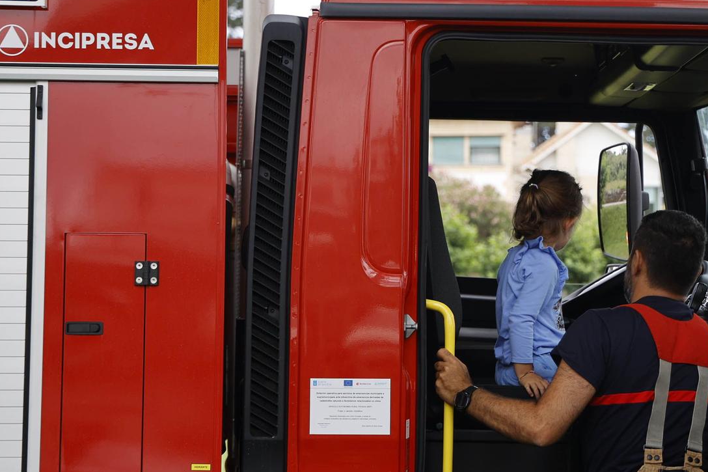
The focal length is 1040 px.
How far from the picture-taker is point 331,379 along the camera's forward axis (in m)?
2.80

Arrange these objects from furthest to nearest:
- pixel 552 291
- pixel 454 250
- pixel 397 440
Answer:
pixel 454 250 > pixel 552 291 > pixel 397 440

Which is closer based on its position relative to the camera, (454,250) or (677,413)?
(677,413)

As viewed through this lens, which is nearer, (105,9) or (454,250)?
(105,9)

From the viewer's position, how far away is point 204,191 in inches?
112

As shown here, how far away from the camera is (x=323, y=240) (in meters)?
2.84

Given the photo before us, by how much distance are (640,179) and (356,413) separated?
2.27m

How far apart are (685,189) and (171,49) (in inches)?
98.4

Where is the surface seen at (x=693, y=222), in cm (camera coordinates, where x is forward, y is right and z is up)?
(315, 104, 4)

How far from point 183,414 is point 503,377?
109 centimetres

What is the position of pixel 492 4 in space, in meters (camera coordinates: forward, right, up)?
(2.88, 0.39, 0.64)

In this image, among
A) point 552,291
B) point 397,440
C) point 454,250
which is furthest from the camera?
point 454,250

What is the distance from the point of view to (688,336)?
9.83 feet

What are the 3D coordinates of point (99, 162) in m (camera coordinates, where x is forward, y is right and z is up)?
(2.86, -0.68, 0.20)

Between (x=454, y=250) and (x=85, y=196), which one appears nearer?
(x=85, y=196)

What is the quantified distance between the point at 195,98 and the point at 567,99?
6.57ft

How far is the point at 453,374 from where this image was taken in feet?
9.62

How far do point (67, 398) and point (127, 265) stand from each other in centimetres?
38

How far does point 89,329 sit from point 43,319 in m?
0.12

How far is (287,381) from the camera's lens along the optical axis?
2.83 metres

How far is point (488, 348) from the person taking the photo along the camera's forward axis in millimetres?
4541

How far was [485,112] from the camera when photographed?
4.50 metres

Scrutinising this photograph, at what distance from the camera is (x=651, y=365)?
2.96m
